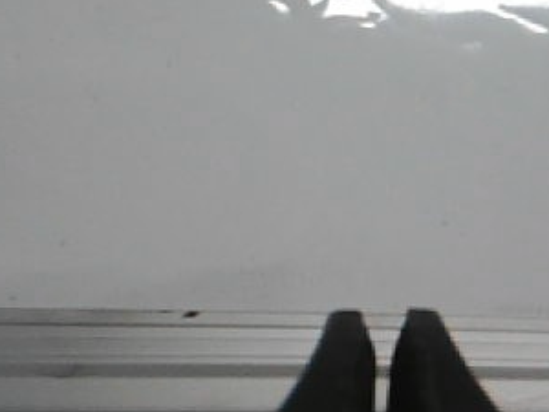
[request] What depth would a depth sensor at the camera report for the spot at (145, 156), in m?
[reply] 0.180
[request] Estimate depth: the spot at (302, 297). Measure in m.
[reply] 0.175
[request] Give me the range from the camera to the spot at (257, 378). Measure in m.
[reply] 0.170
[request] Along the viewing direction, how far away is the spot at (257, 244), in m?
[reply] 0.177
